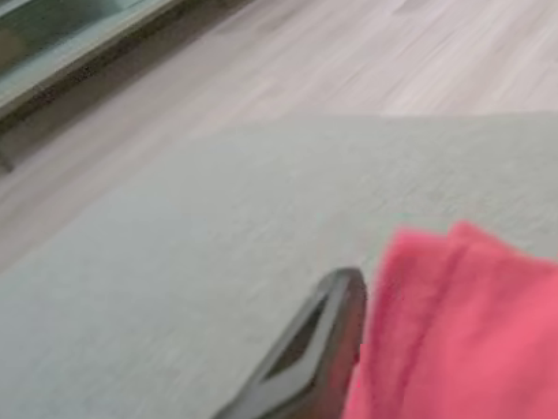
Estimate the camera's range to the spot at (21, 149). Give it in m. Somewhere near 2.118 metres.
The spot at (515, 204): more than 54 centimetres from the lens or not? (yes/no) No.
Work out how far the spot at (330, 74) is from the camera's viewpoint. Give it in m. It's about 1.581 metres away.
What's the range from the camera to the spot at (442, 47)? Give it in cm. Its depth is about 142.2 centimetres.
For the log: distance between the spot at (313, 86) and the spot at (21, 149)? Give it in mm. Best guess: 940 millimetres.
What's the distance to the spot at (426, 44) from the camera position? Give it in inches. Around 58.1 inches.
